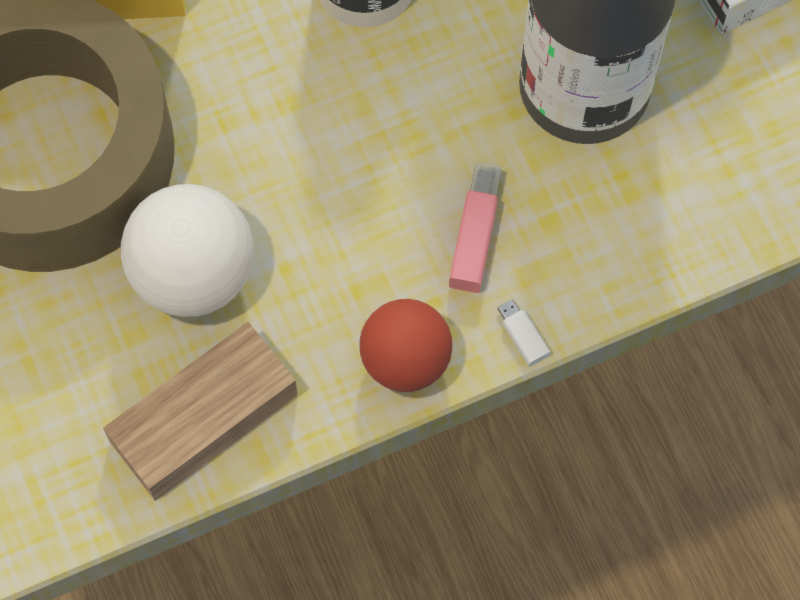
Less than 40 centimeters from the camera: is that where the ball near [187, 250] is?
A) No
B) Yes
A
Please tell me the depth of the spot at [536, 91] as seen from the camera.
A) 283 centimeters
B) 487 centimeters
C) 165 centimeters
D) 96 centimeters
D
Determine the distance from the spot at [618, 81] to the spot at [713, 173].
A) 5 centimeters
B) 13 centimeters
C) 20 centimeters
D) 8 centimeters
D
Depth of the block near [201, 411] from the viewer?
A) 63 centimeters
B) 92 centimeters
B
